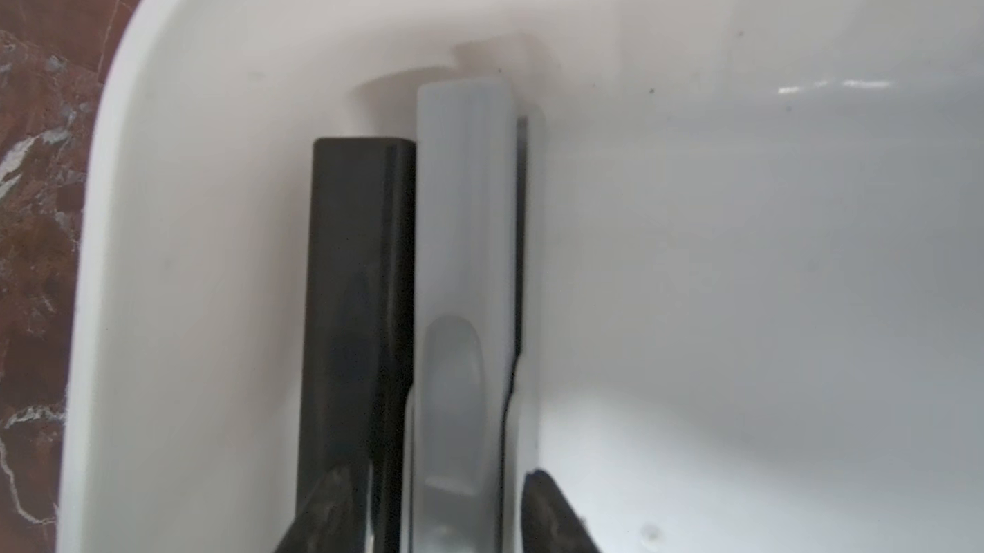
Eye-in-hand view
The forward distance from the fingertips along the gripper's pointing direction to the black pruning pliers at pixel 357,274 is 2.9 centimeters.
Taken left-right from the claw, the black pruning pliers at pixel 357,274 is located 1.8 centimeters left.
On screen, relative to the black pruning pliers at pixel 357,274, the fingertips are lower.
